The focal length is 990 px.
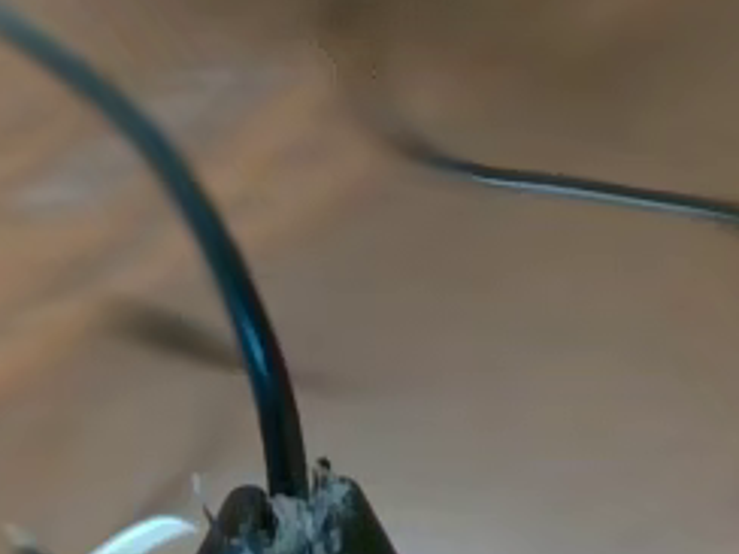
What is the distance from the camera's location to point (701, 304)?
260 millimetres

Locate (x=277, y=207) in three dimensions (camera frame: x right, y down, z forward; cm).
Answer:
(-2.7, -2.0, 28.0)

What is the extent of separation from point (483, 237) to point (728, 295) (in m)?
0.063

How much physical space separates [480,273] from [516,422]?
40mm

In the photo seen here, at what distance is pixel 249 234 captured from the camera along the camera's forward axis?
0.281m

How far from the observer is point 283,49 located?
0.283 m

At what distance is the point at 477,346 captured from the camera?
0.269 meters

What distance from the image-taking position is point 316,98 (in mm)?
280

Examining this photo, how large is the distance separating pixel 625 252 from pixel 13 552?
196 mm

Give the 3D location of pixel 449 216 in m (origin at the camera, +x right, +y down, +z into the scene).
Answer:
(0.021, -0.017, 0.272)

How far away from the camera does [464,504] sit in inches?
10.50

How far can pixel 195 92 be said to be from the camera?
287 millimetres

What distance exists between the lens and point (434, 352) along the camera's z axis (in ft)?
0.888

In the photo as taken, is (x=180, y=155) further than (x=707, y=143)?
Yes

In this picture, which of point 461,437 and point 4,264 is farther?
point 4,264

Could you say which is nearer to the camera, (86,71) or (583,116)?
(583,116)

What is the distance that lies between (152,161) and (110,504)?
0.102 m

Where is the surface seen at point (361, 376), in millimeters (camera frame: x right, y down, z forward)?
(-3, 27, 273)

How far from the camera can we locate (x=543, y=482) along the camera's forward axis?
0.264 m

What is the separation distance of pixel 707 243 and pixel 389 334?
0.085m

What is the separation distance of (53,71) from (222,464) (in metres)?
0.131
